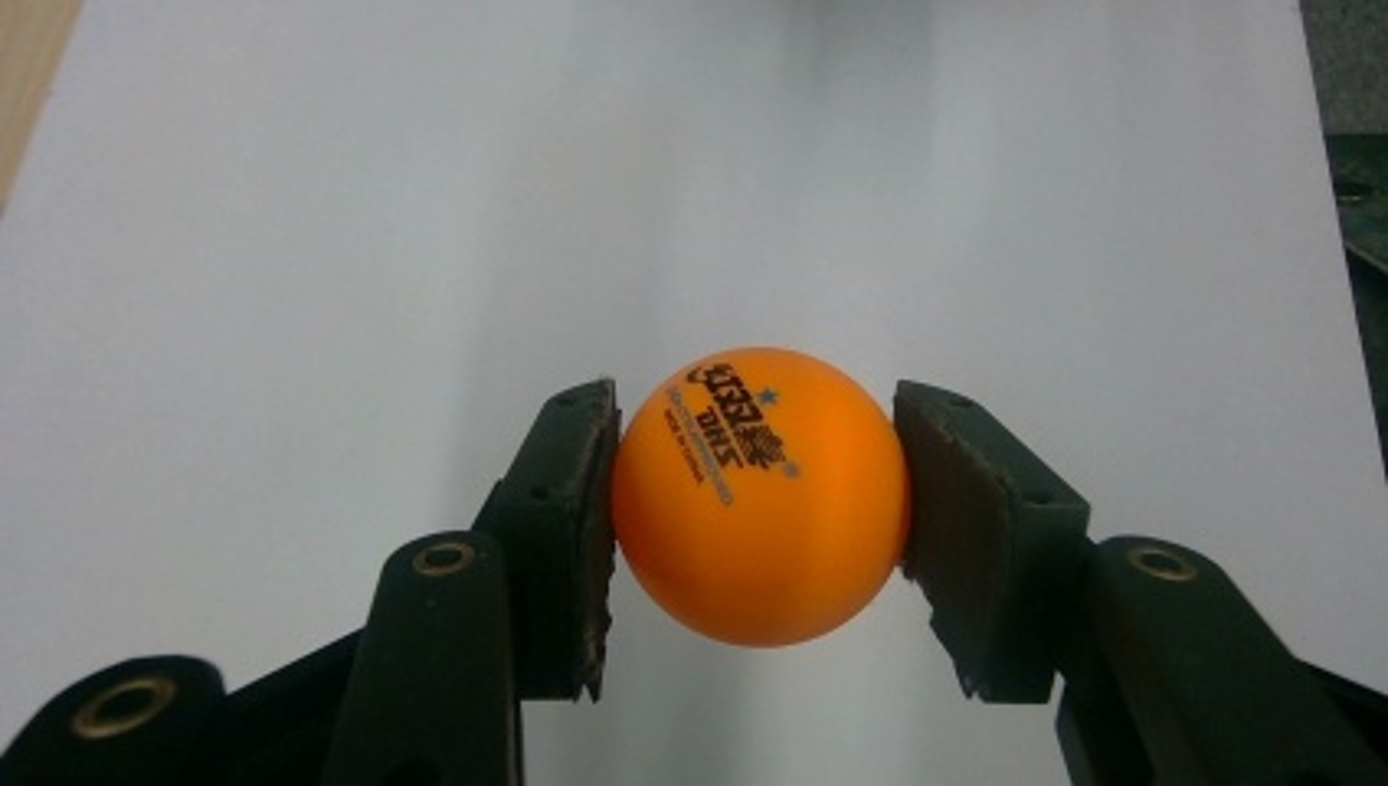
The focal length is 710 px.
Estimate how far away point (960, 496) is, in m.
0.073
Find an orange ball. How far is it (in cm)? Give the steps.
Pixel: (757, 473)
Endpoints: (613, 496), (908, 496)
Apparent span = 908 − 613 = 295 px
Actual span ≈ 3.4 cm
Depth = focal length × actual span / apparent span = 710 × 3.4 / 295 = 8.2 cm
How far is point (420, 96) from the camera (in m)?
0.285
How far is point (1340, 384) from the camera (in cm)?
19.4
